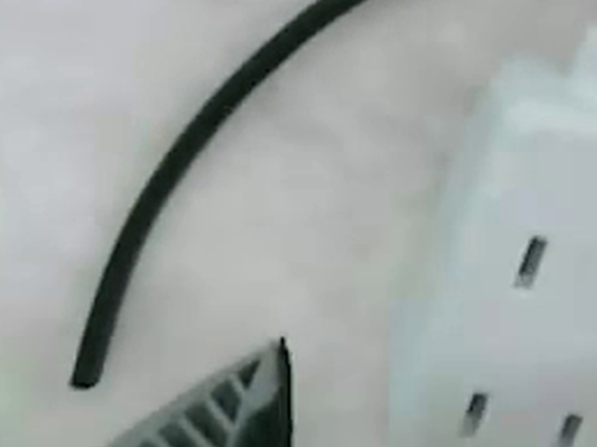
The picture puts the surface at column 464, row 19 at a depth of 12.8 cm.
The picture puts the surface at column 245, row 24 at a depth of 13.2 cm.
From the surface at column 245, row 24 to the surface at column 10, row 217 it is 4.4 cm.
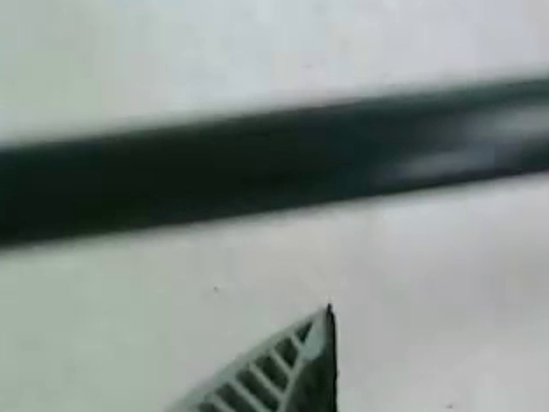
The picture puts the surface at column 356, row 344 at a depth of 17.1 cm.
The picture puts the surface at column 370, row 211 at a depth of 17.5 cm.
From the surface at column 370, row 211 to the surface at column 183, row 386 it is 5.7 cm.
